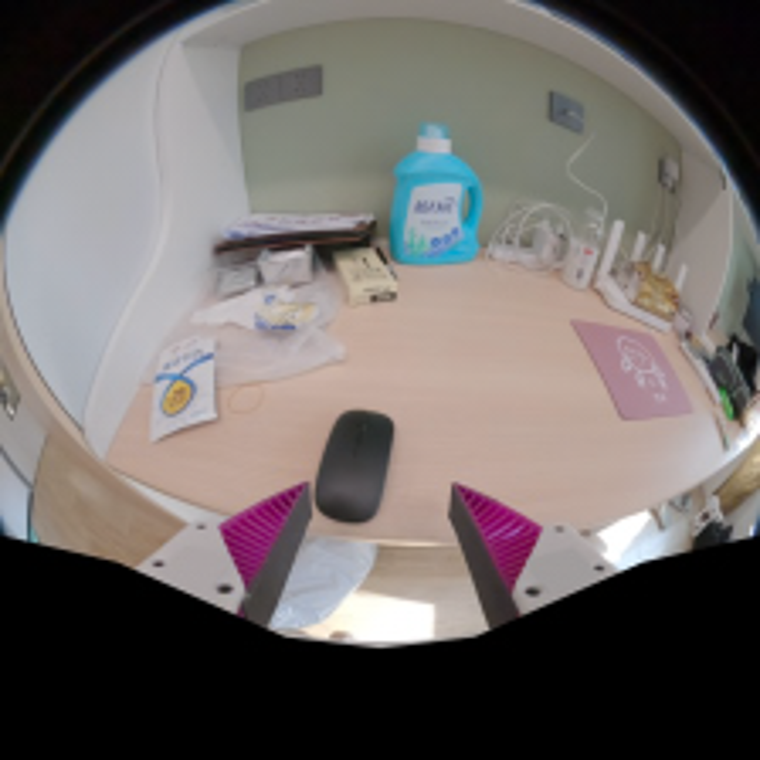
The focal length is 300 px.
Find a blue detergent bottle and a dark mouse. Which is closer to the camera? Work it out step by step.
Blue detergent bottle: at (429, 225), depth ≈ 46.4 cm
Dark mouse: at (357, 452), depth ≈ 24.6 cm
Comparison: 24.6 < 46.4
Answer: dark mouse
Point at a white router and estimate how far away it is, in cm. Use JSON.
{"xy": [605, 283], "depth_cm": 48.2}
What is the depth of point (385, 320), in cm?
40.8
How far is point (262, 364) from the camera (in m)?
0.34
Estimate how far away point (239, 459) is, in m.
0.26
